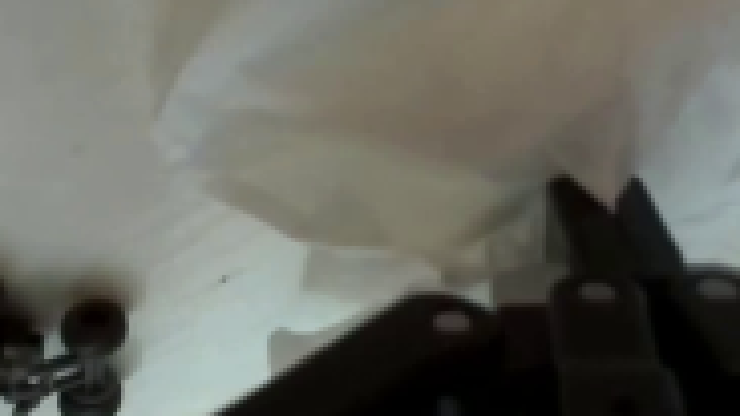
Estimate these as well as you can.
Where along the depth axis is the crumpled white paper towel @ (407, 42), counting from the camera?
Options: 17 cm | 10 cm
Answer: 17 cm
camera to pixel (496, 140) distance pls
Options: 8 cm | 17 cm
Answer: 17 cm
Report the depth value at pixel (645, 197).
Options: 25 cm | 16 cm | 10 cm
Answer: 16 cm
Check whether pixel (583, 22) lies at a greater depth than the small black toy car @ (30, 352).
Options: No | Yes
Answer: No
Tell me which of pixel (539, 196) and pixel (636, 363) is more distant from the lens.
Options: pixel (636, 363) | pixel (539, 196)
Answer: pixel (539, 196)
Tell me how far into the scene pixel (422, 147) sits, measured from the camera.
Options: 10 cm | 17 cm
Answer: 17 cm
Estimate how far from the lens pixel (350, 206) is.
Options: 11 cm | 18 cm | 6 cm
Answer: 18 cm
